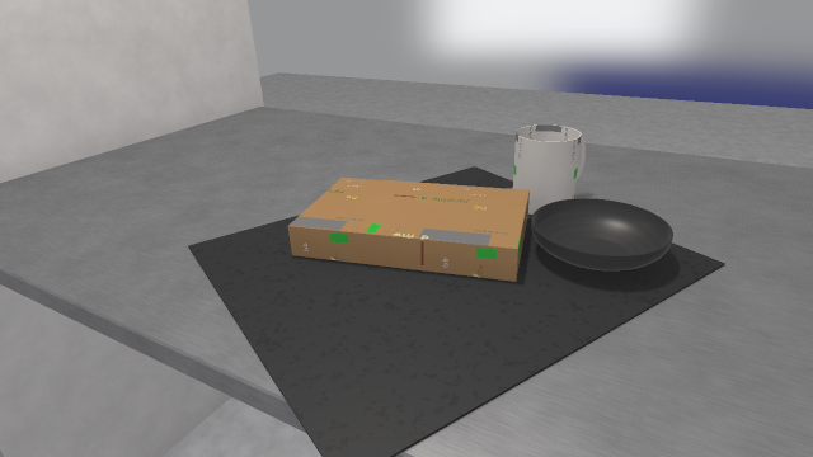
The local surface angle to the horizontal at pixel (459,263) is 90°.
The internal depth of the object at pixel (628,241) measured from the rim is 33 millimeters.
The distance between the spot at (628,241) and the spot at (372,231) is 282 millimeters.
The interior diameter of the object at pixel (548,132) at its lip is 76 millimeters.
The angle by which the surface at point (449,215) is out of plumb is 90°.
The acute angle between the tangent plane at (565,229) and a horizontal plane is 26°.
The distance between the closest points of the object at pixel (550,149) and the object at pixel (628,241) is 33 millimeters.
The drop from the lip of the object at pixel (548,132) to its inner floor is 94 millimeters.
